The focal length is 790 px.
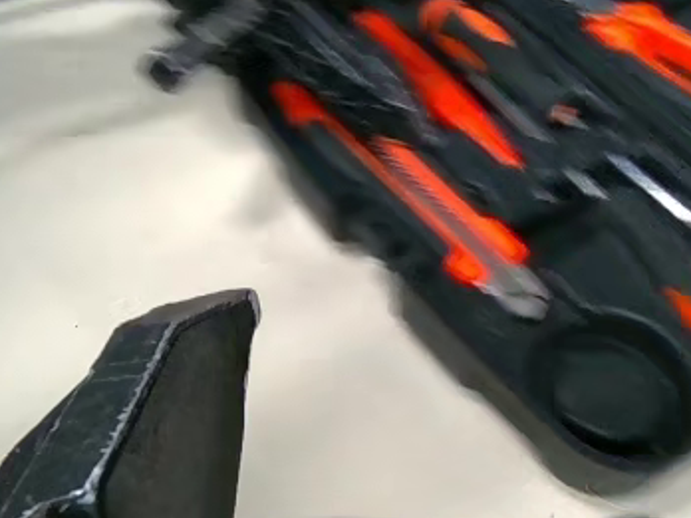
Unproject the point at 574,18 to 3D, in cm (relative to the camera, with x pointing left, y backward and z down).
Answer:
(-10.3, -34.5, -10.8)

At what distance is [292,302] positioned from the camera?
27.5cm

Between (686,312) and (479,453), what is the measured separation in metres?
0.086

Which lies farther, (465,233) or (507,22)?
(507,22)

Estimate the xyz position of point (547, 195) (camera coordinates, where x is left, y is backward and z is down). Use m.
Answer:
(-0.075, -0.287, -0.024)

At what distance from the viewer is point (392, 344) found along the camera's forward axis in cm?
26.6

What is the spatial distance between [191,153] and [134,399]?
255mm

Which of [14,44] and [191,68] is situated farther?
[14,44]

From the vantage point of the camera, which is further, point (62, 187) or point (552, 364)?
point (62, 187)

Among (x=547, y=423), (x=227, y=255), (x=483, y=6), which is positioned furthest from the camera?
(x=483, y=6)

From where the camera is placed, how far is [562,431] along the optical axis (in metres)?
0.226

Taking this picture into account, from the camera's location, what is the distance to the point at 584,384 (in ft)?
0.789

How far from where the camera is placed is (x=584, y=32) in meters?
0.338

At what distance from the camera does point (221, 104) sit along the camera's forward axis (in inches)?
13.13

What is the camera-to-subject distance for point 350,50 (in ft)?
0.969

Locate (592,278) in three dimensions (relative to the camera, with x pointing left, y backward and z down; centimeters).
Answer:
(-8.6, -26.4, 0.7)

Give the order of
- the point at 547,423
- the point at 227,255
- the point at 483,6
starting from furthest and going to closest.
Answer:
the point at 483,6 > the point at 227,255 > the point at 547,423

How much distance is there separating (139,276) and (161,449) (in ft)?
0.701

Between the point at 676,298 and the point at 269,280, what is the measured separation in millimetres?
141

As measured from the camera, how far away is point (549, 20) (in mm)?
341

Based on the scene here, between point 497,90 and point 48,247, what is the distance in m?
0.179

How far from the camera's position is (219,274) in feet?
0.916

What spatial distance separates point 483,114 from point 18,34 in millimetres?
197
